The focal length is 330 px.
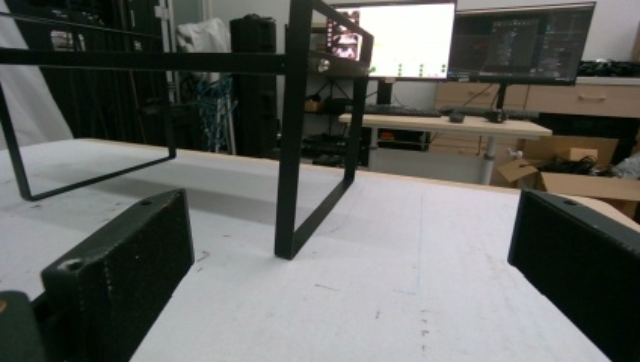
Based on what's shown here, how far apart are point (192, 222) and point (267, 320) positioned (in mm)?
153

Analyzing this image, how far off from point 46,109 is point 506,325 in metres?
2.113

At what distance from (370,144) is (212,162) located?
129.6cm

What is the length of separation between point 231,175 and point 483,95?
6.940 feet

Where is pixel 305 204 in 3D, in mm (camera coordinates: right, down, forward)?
(-15, 26, 354)

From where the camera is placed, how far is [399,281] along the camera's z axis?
0.227 m

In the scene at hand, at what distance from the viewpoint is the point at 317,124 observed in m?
3.397

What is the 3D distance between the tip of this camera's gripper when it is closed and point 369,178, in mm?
342

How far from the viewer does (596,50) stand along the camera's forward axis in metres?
2.270

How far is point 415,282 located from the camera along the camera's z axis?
22.6cm

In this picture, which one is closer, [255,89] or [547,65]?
[547,65]

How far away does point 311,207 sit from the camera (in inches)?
13.72

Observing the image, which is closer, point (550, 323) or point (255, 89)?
point (550, 323)

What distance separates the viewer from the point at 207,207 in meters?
0.339

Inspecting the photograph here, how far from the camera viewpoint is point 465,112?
1458 mm

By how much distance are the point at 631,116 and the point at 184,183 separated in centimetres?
250.7

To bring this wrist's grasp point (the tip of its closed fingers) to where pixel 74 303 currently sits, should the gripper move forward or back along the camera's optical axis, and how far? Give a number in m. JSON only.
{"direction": "back", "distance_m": 0.061}

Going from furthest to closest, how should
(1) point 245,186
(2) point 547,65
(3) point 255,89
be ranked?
(3) point 255,89 → (2) point 547,65 → (1) point 245,186

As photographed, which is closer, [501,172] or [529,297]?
[529,297]

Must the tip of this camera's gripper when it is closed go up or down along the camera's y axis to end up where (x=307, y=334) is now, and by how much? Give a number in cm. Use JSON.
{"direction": "down", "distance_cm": 7.8}

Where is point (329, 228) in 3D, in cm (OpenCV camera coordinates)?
(0.9, 4.4, 30.0)

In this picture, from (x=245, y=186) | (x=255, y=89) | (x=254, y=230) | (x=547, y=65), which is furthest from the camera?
(x=255, y=89)

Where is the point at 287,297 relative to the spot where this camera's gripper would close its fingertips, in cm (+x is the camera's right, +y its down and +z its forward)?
(-2.9, 6.8, 9.5)

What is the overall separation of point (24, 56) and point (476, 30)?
1607mm

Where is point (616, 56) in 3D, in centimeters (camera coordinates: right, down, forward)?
(203.9, -85.0, 224.2)

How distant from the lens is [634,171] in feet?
5.873

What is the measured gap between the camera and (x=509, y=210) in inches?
13.97
